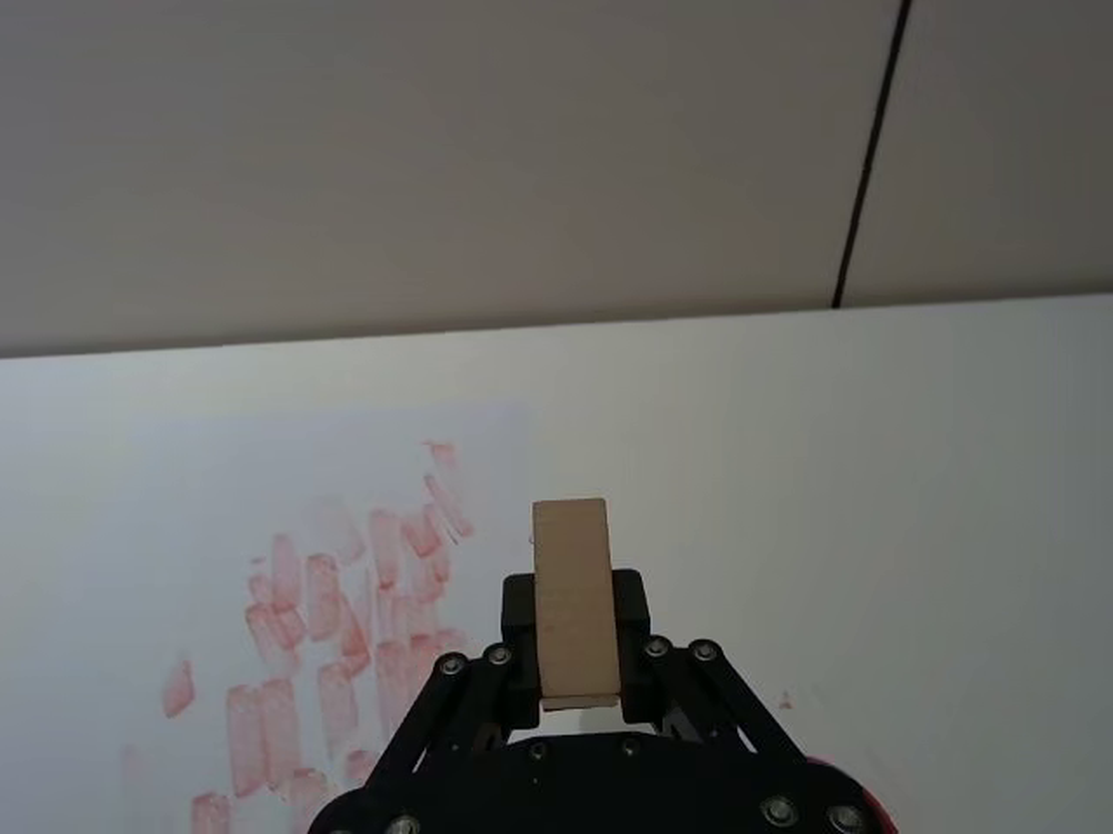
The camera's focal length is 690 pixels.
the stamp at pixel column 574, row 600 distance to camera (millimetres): 162
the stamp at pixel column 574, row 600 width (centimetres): 1.9
